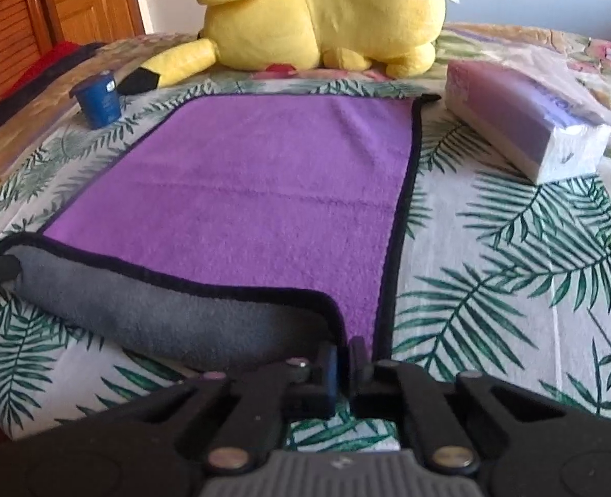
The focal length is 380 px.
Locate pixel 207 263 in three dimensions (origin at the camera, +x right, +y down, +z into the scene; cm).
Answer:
(-6.2, 1.0, 23.7)

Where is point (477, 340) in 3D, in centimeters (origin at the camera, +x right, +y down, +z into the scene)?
(8.8, 4.8, 17.9)

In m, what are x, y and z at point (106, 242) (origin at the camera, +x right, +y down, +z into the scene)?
(-0.153, -0.005, 0.265)

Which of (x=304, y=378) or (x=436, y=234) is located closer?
(x=304, y=378)

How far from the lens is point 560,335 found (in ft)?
0.565

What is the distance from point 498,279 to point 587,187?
155 millimetres

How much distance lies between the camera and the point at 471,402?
71mm

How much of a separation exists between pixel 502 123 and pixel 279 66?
364 millimetres

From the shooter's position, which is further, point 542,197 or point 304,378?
point 542,197

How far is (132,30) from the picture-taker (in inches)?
60.04

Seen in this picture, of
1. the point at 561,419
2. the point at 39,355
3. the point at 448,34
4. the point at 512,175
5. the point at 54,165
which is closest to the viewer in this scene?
the point at 561,419

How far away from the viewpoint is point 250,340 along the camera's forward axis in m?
0.162

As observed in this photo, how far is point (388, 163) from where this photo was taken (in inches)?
11.52

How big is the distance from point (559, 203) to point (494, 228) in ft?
0.241

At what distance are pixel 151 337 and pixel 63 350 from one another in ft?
0.247

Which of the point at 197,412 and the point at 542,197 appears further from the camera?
the point at 542,197

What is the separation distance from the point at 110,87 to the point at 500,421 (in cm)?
53.4

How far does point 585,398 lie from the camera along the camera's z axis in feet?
0.471

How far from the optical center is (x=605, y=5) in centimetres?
90.5

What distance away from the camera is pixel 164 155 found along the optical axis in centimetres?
34.6

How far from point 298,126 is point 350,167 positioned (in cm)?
9.0

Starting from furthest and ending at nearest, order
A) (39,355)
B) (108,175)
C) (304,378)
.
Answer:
(108,175)
(39,355)
(304,378)

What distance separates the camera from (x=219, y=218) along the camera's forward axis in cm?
26.8
